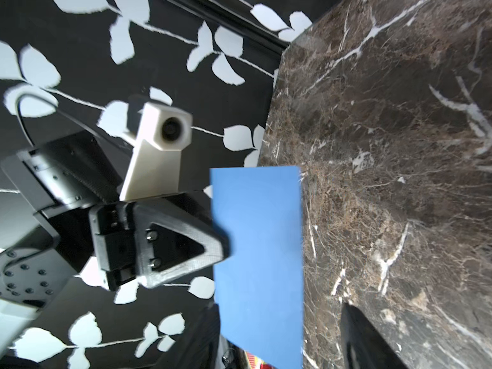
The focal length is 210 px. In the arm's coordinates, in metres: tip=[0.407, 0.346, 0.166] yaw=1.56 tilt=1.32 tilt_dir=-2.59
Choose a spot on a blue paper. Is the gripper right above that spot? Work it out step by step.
Blue paper: pixel (257, 194)
Where the gripper would land: (464, 317)
Offset right in the picture: about -0.013 m
Offset up in the picture: about 0.061 m
Picture right, in the arm's axes = (cos(yaw), sin(yaw)) = (cos(1.56), sin(1.56)) = (0.011, 1.000)
Picture up, in the arm's axes = (-sin(yaw), cos(yaw)) = (-1.000, 0.011)
Move = offset right * picture right + offset up * picture up = -0.013 * (0.011, 1.000) + 0.061 * (-1.000, 0.011) = (-0.061, -0.012) m
New position = tip + move = (0.407, 0.346) + (-0.061, -0.012) = (0.346, 0.334) m
Length of the move = sqrt((-0.061)^2 + (-0.012)^2) = 0.062 m
Lined up (within 0.02 m)? 0.062 >= 0.02, so no
